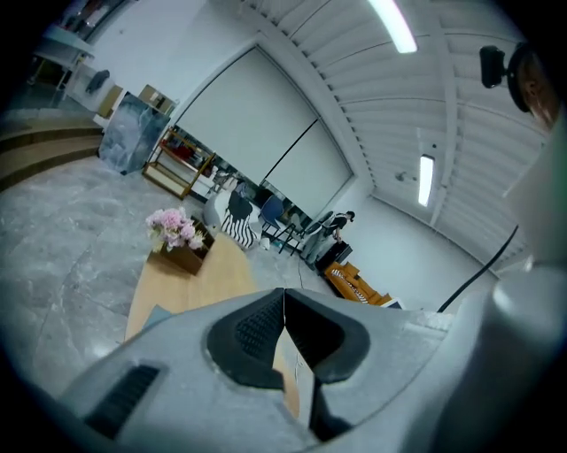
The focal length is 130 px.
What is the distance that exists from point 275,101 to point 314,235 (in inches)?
117.00

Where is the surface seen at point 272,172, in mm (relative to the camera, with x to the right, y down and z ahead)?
(-207, -936, 2412)

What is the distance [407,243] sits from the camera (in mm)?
2591

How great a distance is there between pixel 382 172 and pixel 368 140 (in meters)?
0.948

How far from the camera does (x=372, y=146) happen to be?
223.7 centimetres

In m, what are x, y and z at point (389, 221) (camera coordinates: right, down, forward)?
(2.868, -0.033, 3.085)

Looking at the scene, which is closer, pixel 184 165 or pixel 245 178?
pixel 184 165

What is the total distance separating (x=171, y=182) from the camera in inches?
55.28

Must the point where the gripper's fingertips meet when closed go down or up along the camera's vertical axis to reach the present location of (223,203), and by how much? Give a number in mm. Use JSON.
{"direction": "up", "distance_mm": 332}

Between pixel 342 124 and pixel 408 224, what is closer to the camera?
pixel 342 124

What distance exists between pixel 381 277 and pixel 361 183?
2.470 m

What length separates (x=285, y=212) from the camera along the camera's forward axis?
3.096m

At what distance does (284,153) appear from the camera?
7.610 feet

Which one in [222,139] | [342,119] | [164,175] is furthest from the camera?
[342,119]

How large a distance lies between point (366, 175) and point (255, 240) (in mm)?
3235

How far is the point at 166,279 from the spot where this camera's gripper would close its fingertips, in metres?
0.465

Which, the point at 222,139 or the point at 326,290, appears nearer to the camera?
the point at 222,139

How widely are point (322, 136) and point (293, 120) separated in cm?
72.5

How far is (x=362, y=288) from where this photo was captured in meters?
2.661

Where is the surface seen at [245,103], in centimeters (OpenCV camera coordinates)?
(-58.9, -188.2, 164.1)

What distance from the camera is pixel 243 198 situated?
214.6cm

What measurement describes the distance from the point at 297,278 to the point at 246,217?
4.387ft

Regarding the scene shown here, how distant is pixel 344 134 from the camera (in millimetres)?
2285

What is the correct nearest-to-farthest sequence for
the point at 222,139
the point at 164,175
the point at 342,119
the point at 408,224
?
the point at 164,175
the point at 222,139
the point at 342,119
the point at 408,224

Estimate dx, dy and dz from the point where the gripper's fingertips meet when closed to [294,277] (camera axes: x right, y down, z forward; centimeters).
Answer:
(17.8, 86.8, 204.6)

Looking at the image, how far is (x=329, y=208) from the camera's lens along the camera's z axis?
3.301 meters

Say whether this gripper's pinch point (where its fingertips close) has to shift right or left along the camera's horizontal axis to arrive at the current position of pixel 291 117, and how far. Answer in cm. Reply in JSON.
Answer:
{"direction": "right", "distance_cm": 12.5}
